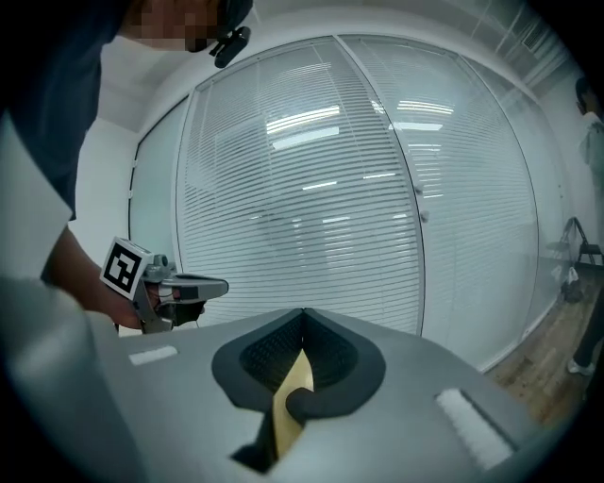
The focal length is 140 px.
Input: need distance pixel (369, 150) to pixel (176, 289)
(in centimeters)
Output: 66.0 cm
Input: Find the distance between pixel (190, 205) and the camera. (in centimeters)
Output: 63.4 cm
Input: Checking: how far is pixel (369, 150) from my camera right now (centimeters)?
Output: 45.4 cm
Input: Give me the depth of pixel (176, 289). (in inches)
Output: 6.1 in
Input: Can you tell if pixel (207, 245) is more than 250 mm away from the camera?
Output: yes
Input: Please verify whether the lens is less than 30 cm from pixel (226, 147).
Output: no
